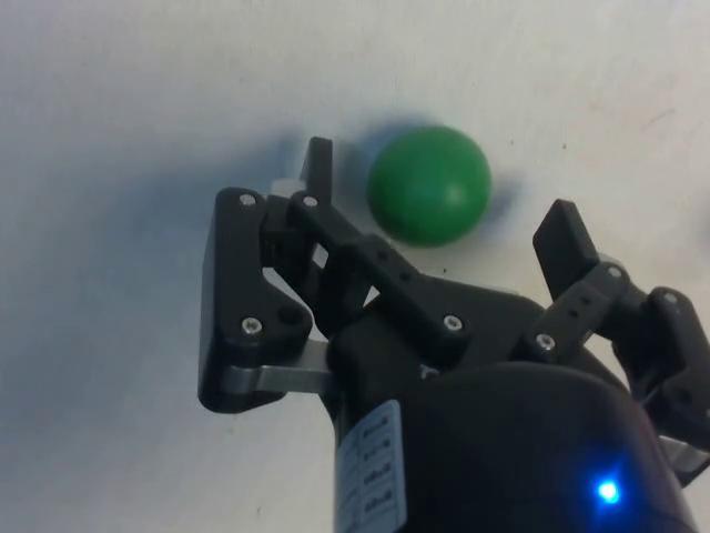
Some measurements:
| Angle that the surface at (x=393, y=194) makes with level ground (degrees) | 50 |
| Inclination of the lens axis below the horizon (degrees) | 52 |
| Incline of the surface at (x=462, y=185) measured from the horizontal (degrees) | 33 |
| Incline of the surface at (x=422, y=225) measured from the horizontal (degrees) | 17 |
